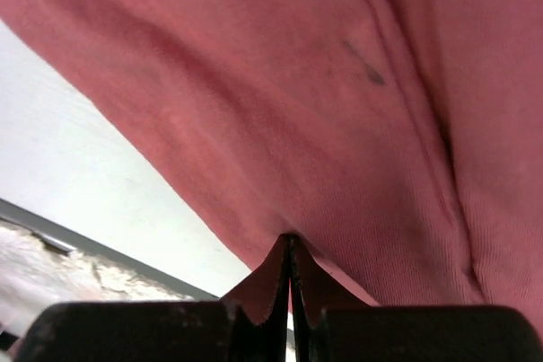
The z-distance from the camera to the cloth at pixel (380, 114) is 3.7 inches.
Relative to my fingers, the cloth is on my right.
